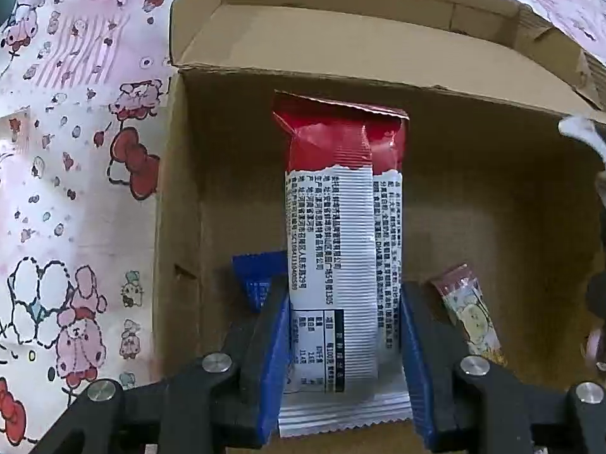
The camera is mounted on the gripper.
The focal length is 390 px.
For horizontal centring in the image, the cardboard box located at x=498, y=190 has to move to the left.
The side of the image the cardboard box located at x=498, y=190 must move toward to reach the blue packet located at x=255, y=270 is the left.
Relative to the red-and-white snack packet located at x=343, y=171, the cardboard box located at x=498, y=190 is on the right in the image.
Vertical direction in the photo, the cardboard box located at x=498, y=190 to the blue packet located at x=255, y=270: down.
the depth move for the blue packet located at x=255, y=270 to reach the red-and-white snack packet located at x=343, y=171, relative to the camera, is closer
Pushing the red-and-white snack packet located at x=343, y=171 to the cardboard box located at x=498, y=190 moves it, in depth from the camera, farther
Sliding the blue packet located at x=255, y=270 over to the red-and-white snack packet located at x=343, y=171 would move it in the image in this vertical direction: up.
